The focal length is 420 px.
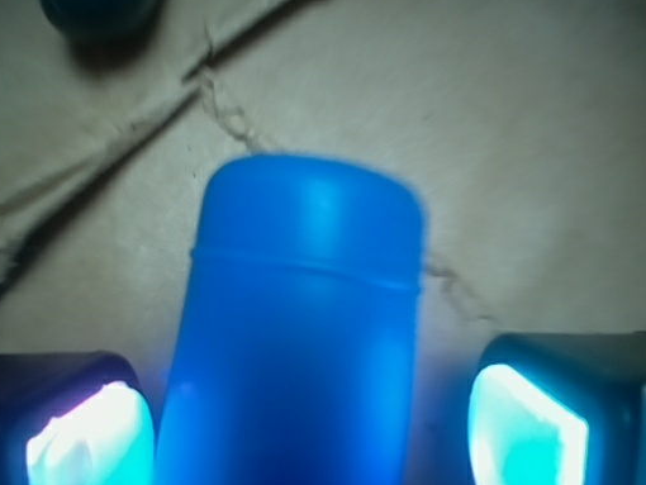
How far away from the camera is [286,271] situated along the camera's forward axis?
6.2 cm

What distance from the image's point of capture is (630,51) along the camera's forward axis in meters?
0.089

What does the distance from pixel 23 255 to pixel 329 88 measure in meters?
0.067

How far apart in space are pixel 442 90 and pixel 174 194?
5.7 cm

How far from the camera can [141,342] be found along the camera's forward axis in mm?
71

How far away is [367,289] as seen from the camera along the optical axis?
6.4 centimetres

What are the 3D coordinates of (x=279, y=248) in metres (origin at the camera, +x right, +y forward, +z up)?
(-0.006, 0.062, -0.001)

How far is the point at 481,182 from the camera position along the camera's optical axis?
0.082m

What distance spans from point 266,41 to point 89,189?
46 millimetres

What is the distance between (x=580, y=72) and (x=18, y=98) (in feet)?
0.387

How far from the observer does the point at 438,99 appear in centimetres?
8.5

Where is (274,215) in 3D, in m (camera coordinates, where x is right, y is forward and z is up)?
(-0.007, 0.063, 0.004)

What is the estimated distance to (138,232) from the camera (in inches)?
2.95

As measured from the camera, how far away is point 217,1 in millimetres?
84

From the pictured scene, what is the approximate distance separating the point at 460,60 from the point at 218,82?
0.164 feet

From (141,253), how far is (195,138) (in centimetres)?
2.5

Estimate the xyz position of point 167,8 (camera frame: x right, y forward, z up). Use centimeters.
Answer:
(-3.2, 8.3, 5.0)

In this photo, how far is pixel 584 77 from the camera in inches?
3.47
